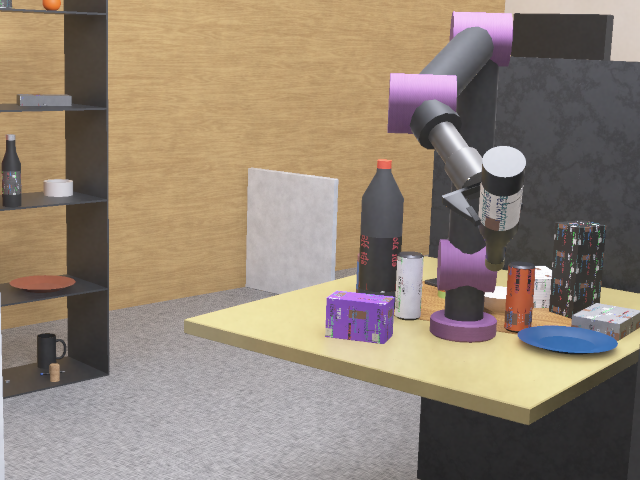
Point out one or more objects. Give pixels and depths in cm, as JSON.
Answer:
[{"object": "bottle", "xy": [500, 201], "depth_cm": 149.0}]

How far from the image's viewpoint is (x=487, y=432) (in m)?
2.789

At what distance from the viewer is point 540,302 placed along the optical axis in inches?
89.52

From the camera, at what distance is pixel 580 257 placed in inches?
85.56

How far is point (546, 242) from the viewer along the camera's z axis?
2615 millimetres

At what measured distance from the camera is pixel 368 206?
7.152 feet

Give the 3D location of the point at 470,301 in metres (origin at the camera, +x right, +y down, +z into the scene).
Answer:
(0.286, 0.117, 2.003)

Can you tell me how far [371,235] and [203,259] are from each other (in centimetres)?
283.6

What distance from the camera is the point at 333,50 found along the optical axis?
5.313 m

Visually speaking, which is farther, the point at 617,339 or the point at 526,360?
the point at 617,339

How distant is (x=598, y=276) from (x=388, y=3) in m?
3.581

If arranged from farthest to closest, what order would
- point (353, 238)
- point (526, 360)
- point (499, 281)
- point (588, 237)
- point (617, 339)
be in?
point (353, 238) > point (499, 281) > point (588, 237) > point (617, 339) > point (526, 360)

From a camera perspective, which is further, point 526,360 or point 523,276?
point 523,276

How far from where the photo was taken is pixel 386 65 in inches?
220.43

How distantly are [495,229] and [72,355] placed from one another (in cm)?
268.0

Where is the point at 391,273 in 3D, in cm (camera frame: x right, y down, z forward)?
(14.9, 7.0, 219.9)

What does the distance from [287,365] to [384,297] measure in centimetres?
197.7

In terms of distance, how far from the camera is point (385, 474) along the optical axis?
9.742 feet
